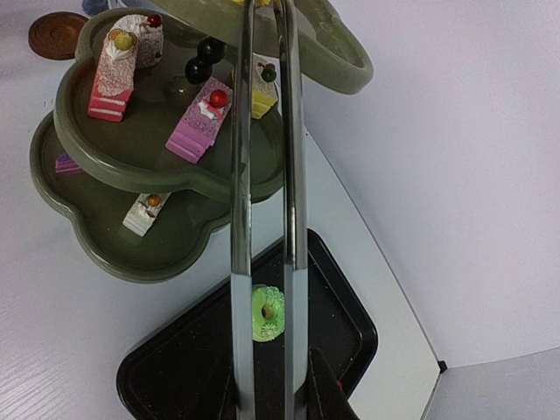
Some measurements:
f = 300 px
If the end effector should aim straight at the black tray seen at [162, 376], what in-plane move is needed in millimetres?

Left by 112 mm and down by 180 mm

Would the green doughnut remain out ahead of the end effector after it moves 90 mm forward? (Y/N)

Y

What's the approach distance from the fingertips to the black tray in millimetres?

100 mm

